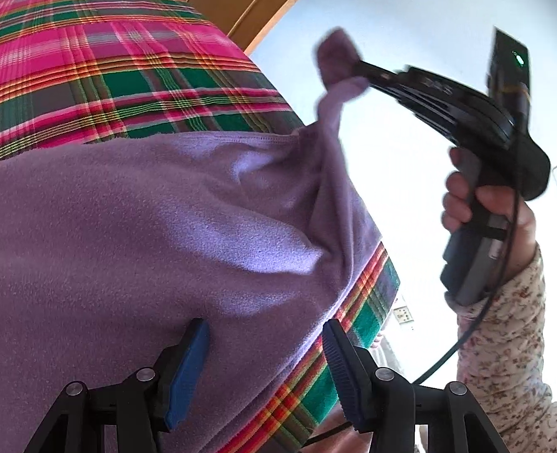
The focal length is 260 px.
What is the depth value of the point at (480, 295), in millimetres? roughly 147 millimetres
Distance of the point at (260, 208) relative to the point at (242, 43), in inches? roughly 42.9 inches
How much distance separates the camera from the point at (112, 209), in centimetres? roughly 10.2 centimetres
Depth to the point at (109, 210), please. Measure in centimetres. roughly 10.1 centimetres
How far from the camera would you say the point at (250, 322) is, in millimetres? roughly 125 millimetres
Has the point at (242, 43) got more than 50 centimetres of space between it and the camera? yes
